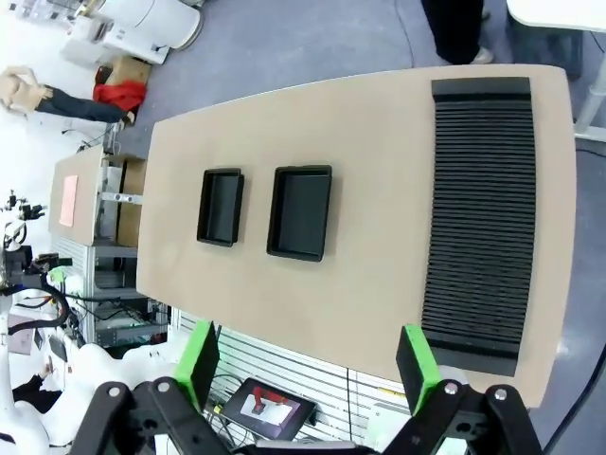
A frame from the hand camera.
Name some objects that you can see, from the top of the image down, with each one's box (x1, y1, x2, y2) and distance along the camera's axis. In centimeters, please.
cardboard box: [106, 56, 152, 85]; 253.7 cm
black ribbed mat: [421, 78, 536, 375]; 49.4 cm
red cloth: [93, 81, 146, 112]; 261.6 cm
black rectangular tray: [267, 166, 331, 262]; 72.0 cm
black rectangular tray: [197, 169, 244, 247]; 85.9 cm
pink paper sheet: [59, 175, 78, 228]; 197.7 cm
white table: [41, 327, 79, 391]; 193.7 cm
black tablet device: [34, 329, 44, 351]; 216.7 cm
black tablet device: [221, 378, 315, 441]; 82.7 cm

